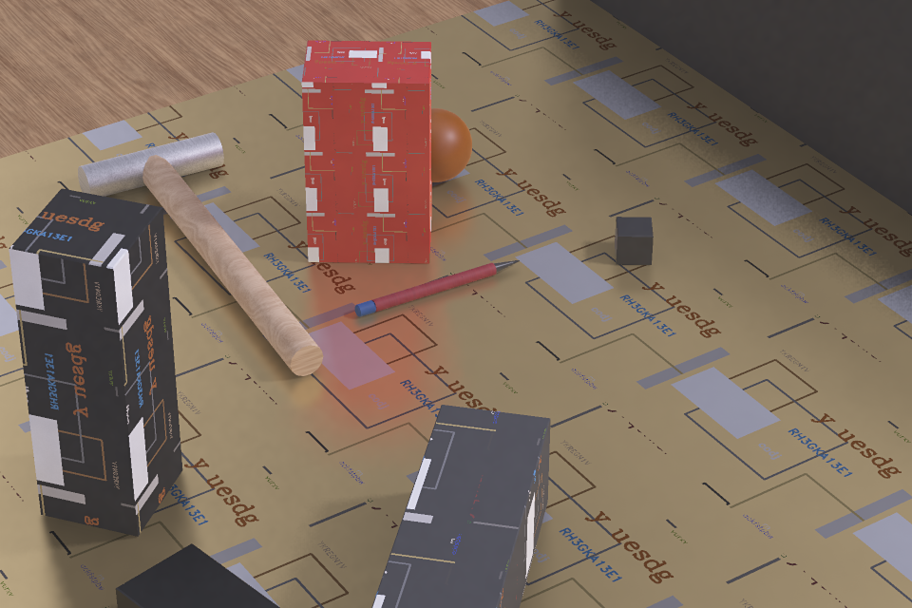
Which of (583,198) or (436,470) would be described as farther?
(583,198)

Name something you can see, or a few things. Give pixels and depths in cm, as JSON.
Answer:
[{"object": "cube", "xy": [634, 240], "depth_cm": 177.8}, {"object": "box", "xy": [98, 359], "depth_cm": 146.2}]

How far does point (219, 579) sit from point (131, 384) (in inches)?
5.21

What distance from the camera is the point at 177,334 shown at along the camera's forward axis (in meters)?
1.716

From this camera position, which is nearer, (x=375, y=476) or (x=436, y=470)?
(x=436, y=470)

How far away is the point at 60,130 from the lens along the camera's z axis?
11.972 feet

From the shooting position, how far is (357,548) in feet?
5.013

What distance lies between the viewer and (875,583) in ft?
4.931

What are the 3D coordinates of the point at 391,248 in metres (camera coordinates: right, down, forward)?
(-0.047, -0.041, 1.783)

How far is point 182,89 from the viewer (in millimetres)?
3751

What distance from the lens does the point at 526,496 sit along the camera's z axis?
4.796ft

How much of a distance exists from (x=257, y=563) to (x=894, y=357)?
0.483 meters

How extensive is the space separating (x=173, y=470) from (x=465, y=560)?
25.0 centimetres

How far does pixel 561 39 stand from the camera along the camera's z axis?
2.073m

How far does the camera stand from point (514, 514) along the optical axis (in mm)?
1448

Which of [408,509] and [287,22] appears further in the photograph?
[287,22]

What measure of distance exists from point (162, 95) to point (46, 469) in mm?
2257

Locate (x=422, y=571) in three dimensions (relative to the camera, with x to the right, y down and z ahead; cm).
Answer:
(-1.9, 15.4, 140.6)
